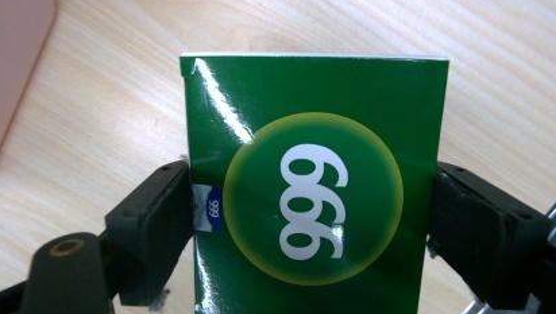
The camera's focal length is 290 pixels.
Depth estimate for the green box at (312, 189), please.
Roughly 0.086 meters.
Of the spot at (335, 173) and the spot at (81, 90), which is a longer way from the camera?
The spot at (81, 90).
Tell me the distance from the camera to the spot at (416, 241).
Roughly 0.089 meters.
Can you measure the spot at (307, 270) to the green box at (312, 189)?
Roughly 0.026 meters.
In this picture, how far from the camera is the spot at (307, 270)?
Roughly 0.091 meters.
